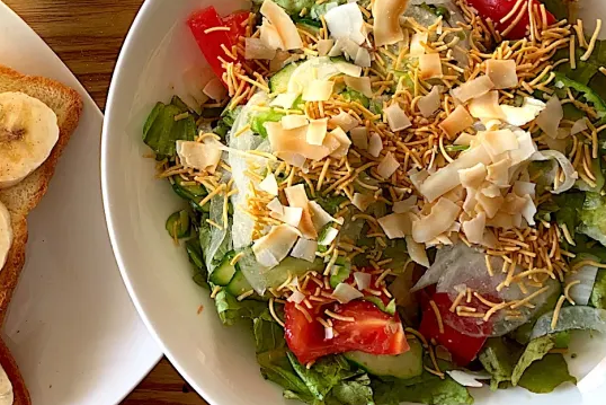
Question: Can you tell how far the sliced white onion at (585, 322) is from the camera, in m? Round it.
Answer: Roughly 0.50 m.

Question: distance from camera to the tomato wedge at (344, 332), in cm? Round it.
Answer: Roughly 49 cm.

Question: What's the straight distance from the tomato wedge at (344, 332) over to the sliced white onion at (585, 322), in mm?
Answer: Roughly 85 mm.

